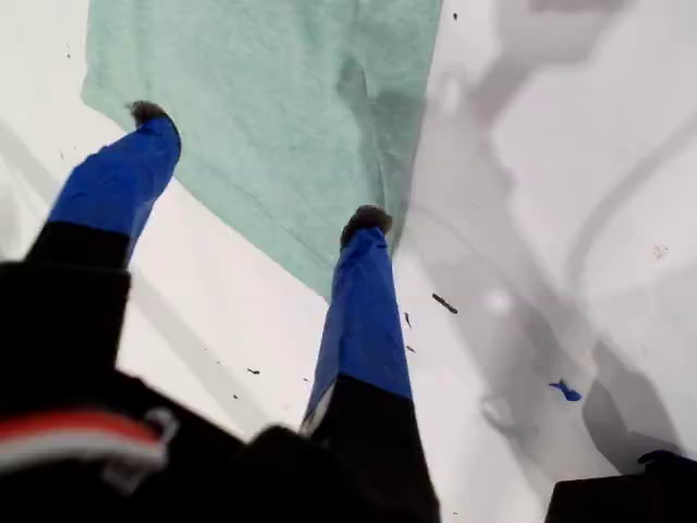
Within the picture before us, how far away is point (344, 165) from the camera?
284 millimetres

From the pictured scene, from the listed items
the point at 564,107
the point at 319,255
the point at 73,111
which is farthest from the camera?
the point at 73,111

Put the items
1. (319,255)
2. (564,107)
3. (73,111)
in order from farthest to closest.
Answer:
(73,111)
(319,255)
(564,107)

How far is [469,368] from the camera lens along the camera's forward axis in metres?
0.280

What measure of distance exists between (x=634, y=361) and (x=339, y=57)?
198 millimetres

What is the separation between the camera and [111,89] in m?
0.376

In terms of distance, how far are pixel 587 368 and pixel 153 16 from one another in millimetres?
312

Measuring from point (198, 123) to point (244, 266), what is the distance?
0.094 meters

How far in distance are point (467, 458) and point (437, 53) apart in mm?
210

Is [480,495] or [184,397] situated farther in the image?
[184,397]

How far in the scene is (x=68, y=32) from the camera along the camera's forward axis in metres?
0.385

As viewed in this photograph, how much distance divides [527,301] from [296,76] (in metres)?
0.163

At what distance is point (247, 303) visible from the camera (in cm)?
35.5

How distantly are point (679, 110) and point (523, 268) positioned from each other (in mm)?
89

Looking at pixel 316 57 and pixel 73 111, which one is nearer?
pixel 316 57

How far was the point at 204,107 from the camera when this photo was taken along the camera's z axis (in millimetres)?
325

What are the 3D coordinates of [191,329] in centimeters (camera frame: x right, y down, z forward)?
(-11.3, 4.9, 39.3)

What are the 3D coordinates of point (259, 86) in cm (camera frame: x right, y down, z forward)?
(-4.7, -9.7, 29.5)

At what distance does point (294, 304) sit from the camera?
33.2 cm

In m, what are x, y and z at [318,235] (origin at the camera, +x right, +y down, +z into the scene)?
(-0.015, -0.015, 0.308)

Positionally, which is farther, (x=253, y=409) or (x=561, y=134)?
(x=253, y=409)

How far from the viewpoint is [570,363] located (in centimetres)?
25.5

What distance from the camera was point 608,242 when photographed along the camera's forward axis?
0.236 meters
